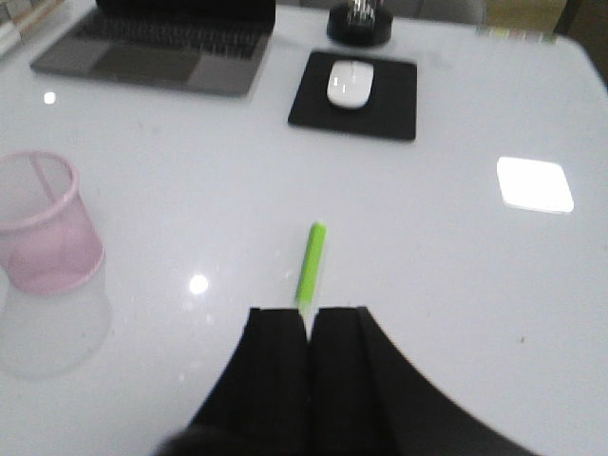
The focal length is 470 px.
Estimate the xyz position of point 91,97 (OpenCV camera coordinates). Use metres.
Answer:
(-0.270, -0.155, 0.609)

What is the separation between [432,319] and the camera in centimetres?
41.7

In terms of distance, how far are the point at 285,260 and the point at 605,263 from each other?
1.048 ft

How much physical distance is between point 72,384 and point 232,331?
127mm

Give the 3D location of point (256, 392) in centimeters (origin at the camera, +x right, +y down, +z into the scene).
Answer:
(-0.8, 3.1, 8.3)

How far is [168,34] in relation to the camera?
716 mm

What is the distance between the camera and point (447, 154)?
1.874 ft

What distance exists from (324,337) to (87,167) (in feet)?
1.611

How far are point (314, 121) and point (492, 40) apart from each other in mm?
393

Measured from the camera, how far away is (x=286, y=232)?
47.5 cm

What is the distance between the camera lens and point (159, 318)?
0.404 meters

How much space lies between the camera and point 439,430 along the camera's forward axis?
2.82 inches

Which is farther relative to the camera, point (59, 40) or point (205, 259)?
point (59, 40)

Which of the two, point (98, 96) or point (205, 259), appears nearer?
point (205, 259)

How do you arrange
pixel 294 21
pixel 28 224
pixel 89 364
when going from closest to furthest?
1. pixel 28 224
2. pixel 89 364
3. pixel 294 21

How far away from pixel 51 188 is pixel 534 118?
58.4 centimetres

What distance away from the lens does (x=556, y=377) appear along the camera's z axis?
1.271ft

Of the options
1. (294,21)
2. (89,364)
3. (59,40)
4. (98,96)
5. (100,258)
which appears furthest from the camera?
(294,21)

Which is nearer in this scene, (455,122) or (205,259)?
(205,259)

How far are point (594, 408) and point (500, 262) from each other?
0.145 m

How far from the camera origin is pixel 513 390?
378mm

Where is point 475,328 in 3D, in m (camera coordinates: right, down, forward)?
(0.154, 0.098, 0.414)

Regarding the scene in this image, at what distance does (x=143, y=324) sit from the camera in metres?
0.400
